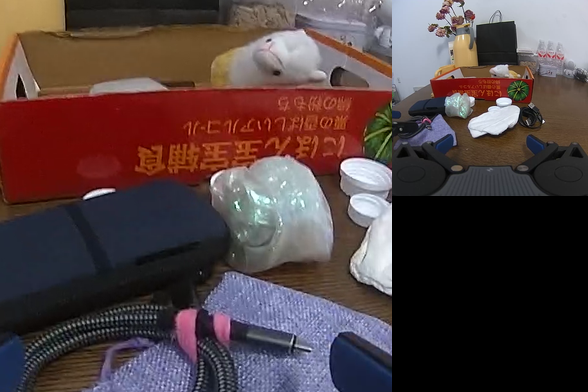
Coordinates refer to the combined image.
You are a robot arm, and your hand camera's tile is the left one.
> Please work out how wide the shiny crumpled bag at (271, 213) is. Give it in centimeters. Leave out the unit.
5.1
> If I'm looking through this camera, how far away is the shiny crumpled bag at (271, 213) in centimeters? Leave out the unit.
22.6
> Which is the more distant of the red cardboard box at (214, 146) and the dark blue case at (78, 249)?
red cardboard box
